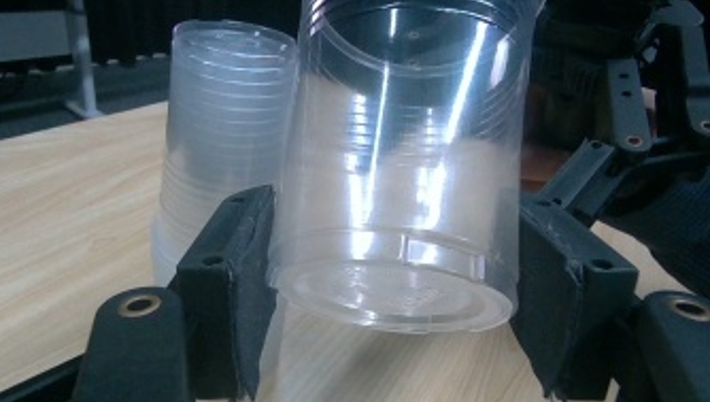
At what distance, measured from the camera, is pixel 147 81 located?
85.54 inches

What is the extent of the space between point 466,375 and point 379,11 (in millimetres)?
265

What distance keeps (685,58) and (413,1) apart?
0.412ft

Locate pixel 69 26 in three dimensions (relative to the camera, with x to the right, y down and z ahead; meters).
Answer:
(-0.982, -0.598, 1.555)

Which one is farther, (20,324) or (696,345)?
(20,324)

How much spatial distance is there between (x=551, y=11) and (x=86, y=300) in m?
0.303

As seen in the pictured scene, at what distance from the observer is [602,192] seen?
0.141m

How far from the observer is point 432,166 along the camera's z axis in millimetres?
80

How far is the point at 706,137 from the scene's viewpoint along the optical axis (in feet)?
0.462

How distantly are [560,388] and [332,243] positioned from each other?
0.159 feet

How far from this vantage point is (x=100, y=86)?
2034 mm

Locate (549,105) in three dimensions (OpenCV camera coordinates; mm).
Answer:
(90, -44, 216)

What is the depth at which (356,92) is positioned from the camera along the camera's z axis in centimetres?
8.2

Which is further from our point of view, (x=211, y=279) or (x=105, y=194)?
(x=105, y=194)

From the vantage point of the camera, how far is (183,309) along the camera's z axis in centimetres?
7.1

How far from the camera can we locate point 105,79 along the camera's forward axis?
2.103 m

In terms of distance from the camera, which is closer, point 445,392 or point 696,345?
point 696,345

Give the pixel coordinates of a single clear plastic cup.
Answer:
(402, 166)
